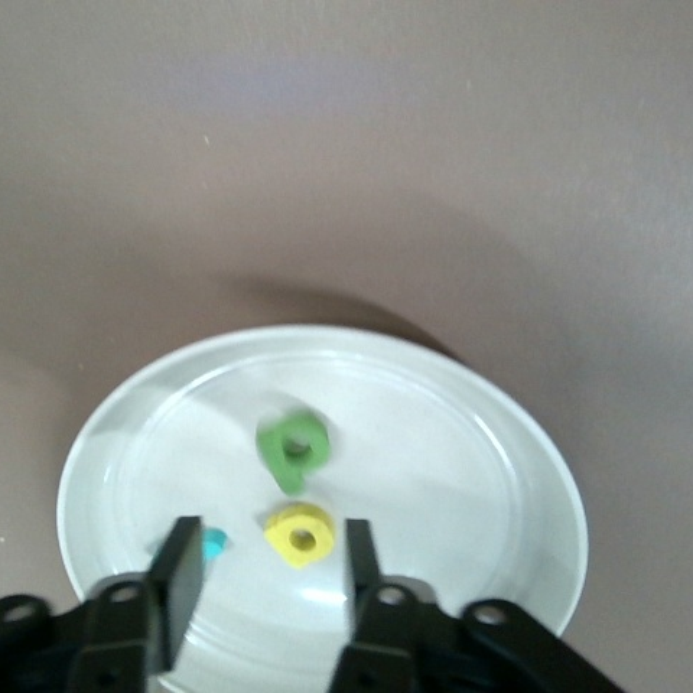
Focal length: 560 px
1. TCP to the cream-beige round plate near [484, 435], side/vertical/depth components, in inches? Tell me briefly.
About 3 inches right, 1 inch up and 1 inch forward.
2. In the approach direction, what's the distance between the fingertips and the small green foam letter near [292, 446], in inches? Tell me briefly.
2 inches more.
